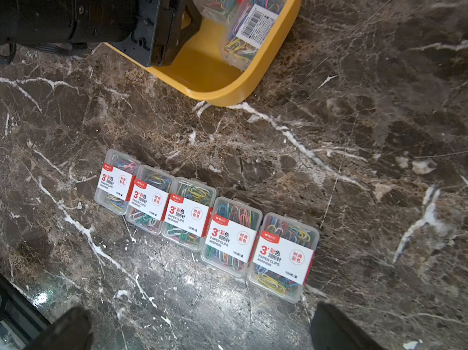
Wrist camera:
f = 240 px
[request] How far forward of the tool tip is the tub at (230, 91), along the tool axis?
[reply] 14.9 cm.
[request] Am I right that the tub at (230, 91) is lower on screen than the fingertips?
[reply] No.
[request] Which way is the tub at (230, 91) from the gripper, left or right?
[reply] Right.
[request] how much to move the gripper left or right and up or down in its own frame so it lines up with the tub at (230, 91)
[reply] 2.3 cm to the right and 6.4 cm up.
